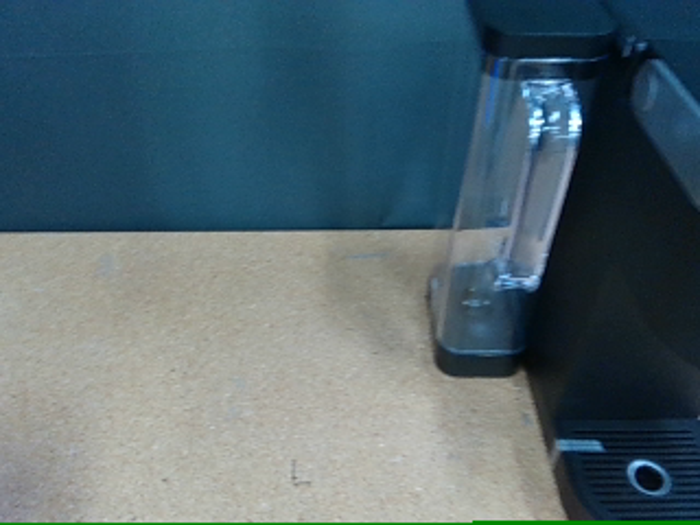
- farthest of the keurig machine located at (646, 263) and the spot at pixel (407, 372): The spot at pixel (407, 372).
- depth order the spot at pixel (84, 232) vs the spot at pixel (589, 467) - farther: The spot at pixel (84, 232).
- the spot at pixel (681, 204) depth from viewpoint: 331 mm.
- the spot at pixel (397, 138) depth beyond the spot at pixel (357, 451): 160 mm.
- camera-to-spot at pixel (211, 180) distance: 704 mm.
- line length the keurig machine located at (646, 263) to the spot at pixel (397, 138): 362 mm.
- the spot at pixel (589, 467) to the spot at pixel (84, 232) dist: 546 mm.
